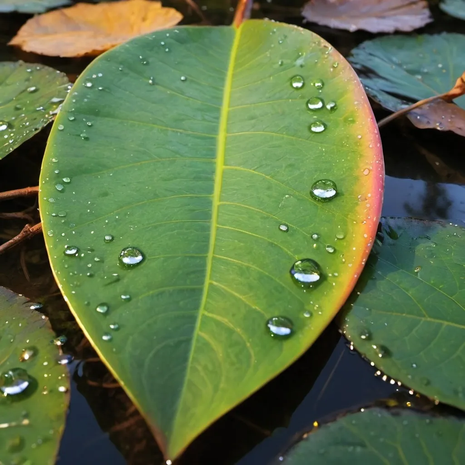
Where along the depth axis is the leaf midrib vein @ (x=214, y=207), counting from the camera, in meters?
0.121
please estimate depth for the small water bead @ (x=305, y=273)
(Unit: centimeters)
10.9
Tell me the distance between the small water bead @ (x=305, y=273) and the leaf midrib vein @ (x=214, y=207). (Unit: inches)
0.9
